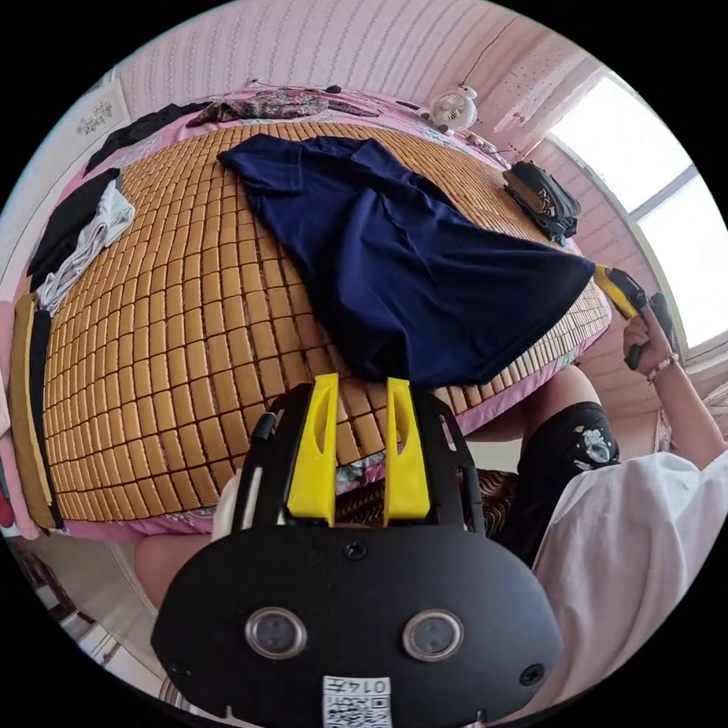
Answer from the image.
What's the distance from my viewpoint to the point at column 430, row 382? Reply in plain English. From the viewpoint of this photo, the point at column 430, row 382 is 235 mm away.
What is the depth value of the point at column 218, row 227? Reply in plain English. The distance between the lens and the point at column 218, row 227 is 230 mm.
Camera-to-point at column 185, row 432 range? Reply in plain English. The point at column 185, row 432 sits 162 mm from the camera.
